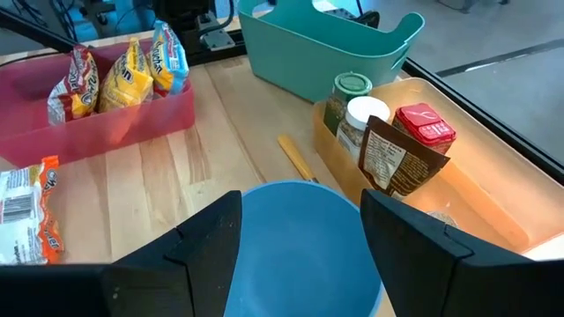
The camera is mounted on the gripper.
**Robot, is the green jar at pixel <353, 84> under 40 cm from your finger tips?**
yep

**Side of the white-capped jar at pixel <365, 106> with respect to the end effector: left or right?**
right

**What's the approach distance from the fingertips to the blue bowl at pixel <306, 274>? (in centimeters)**
13.0 cm

**Compute the distance between the fingertips and the orange tray at pixel <451, 195>. (in centimeters)**
33.0 cm

**10 cm forward along the gripper axis — would that still leave it short of the white-capped jar at pixel <365, 106>?**
yep

